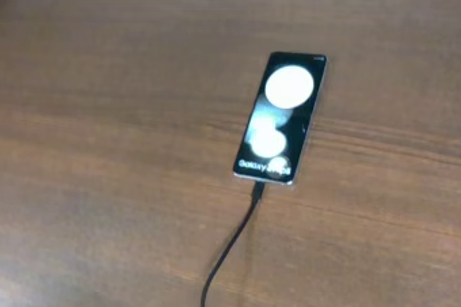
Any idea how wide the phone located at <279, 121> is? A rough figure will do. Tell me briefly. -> It's about 7 cm across.
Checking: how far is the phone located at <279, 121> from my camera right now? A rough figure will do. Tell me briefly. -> I'd say 50 cm.
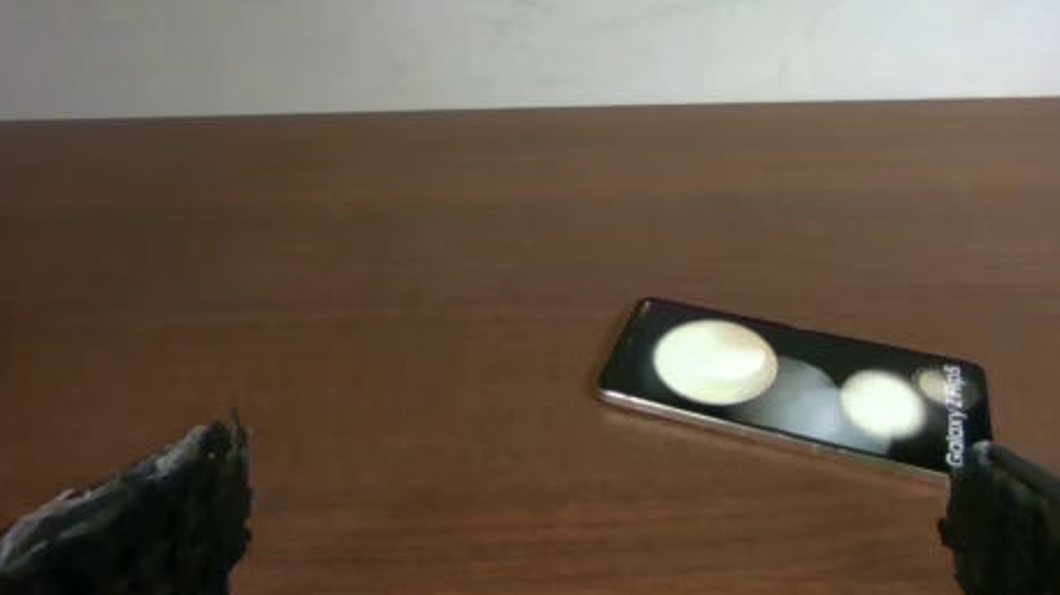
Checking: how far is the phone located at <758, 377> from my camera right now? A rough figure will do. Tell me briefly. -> I'd say 34 cm.
